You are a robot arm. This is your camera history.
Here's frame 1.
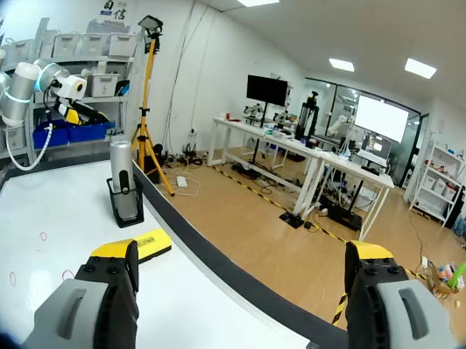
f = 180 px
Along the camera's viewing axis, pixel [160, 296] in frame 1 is 25 cm out.
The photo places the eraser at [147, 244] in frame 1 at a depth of 32 cm.
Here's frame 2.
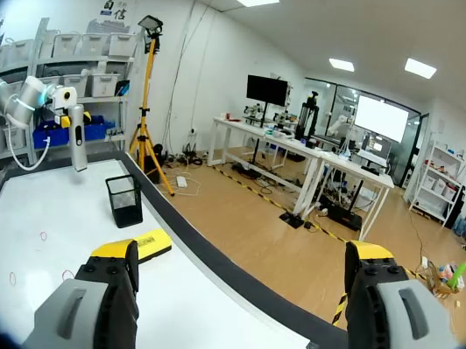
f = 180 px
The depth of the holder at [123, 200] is 35 cm.
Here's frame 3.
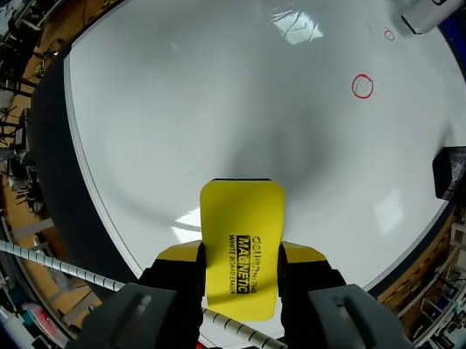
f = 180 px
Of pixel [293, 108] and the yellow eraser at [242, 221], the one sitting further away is pixel [293, 108].
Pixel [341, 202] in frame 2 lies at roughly 232 cm from the camera.
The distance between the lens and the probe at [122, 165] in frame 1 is 34 cm.
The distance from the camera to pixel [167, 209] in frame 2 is 48 cm.
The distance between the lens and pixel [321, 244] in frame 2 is 154 cm.
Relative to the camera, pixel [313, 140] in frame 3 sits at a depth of 17 cm.
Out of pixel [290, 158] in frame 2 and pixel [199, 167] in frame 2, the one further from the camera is pixel [290, 158] in frame 2.
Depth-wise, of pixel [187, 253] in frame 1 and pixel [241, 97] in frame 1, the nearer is pixel [187, 253] in frame 1.
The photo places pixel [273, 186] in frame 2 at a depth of 254 cm.
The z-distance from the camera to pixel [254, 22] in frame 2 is 265 cm.
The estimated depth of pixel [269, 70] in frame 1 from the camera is 381 cm.
